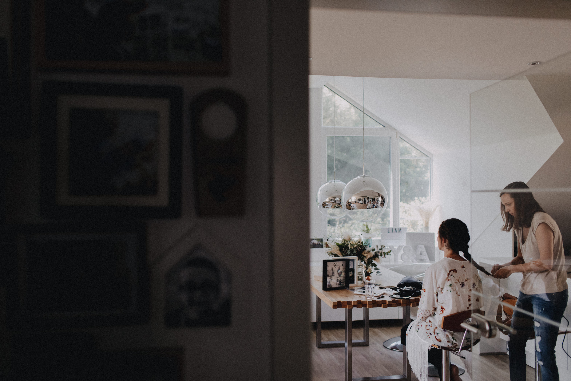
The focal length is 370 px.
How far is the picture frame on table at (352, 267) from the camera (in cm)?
346.9
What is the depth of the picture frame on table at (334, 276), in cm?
335.0
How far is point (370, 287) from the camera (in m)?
3.08
